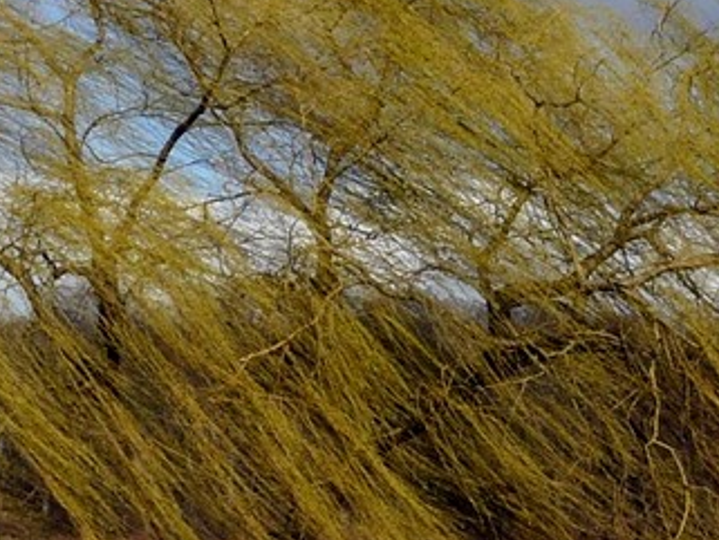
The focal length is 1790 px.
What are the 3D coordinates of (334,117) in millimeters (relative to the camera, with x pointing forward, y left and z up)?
(8131, 107, 685)

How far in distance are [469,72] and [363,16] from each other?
633 millimetres

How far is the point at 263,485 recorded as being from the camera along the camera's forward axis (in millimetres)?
8189

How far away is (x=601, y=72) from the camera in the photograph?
8.19m

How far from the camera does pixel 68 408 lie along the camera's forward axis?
8305 mm

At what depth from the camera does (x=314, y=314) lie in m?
8.06

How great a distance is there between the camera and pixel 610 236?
316 inches

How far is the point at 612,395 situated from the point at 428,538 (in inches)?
41.7

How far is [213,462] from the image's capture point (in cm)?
801

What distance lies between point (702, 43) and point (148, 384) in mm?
3001

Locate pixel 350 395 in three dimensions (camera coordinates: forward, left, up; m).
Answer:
(8.06, 0.04, -0.56)

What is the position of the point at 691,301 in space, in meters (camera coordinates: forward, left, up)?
(7.97, -1.49, -0.14)

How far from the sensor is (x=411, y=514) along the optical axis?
8063mm

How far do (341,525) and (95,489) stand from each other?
113cm

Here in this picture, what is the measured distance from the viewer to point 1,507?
8.84 metres

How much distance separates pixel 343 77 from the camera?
8.17 m

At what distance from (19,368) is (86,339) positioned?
12.8 inches

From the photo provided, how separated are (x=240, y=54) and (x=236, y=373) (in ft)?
5.03
